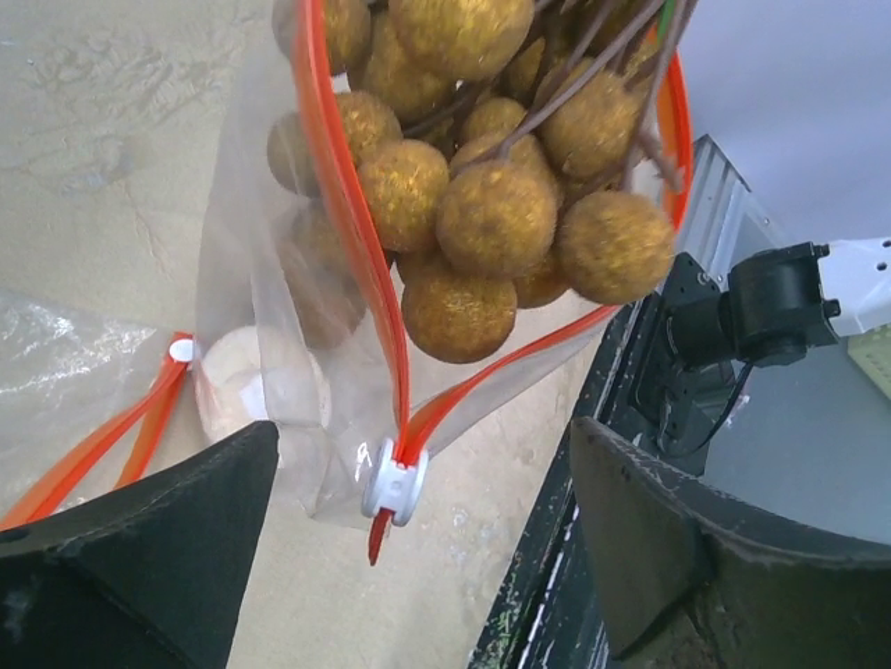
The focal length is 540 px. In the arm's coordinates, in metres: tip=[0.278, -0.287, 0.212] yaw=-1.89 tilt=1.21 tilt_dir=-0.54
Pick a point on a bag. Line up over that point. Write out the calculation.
Bag: pixel (81, 379)
Spot straight below the gripper: (258, 476)
Gap right in the image ≈ -0.093 m
Gap up in the image ≈ 0.044 m
Image right, in the arm's axes = (cos(yaw), sin(yaw)) = (cos(-1.89), sin(-1.89)) = (-0.314, -0.949)
Image up, in the arm's axes = (-sin(yaw), cos(yaw)) = (0.949, -0.314)
Move = gap right · image right + gap up · image up = -0.093 · (-0.314, -0.949) + 0.044 · (0.949, -0.314) = (0.071, 0.074) m
New position = tip + move = (0.278, -0.287) + (0.071, 0.074) = (0.349, -0.213) m
Length of the move = √(0.071² + 0.074²) = 0.103 m
Lined up before moving (within 0.02 m)? 0.103 ≥ 0.02, so no
